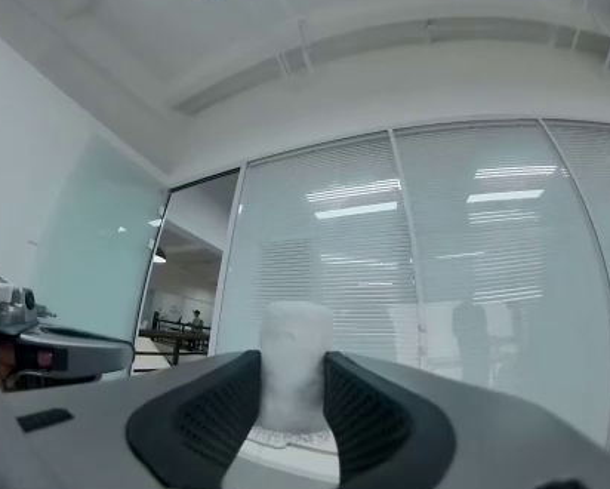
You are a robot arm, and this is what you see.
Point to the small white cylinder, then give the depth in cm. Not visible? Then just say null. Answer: column 292, row 362, 11 centimeters
